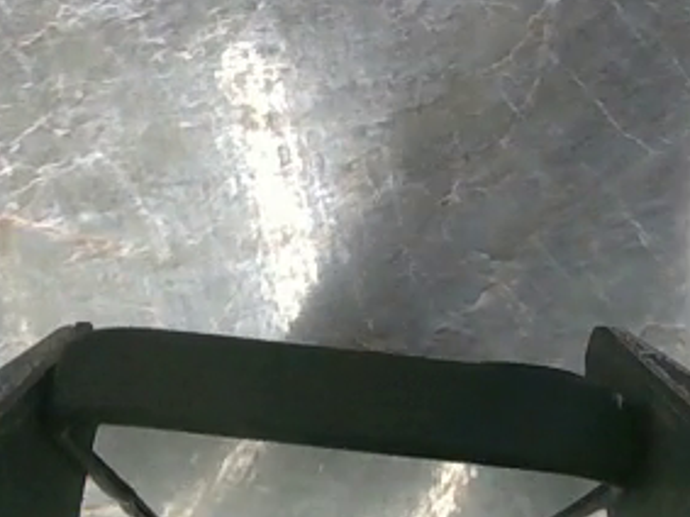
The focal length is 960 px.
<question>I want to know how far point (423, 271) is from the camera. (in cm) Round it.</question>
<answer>23</answer>
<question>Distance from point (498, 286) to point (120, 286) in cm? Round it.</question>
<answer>10</answer>
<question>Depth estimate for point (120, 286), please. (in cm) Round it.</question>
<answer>25</answer>
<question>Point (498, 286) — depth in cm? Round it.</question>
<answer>23</answer>
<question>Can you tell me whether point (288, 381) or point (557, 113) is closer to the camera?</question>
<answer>point (288, 381)</answer>
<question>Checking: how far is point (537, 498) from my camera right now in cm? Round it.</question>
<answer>16</answer>
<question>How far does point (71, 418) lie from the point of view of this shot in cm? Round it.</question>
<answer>12</answer>
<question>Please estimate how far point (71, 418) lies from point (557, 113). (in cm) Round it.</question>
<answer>13</answer>
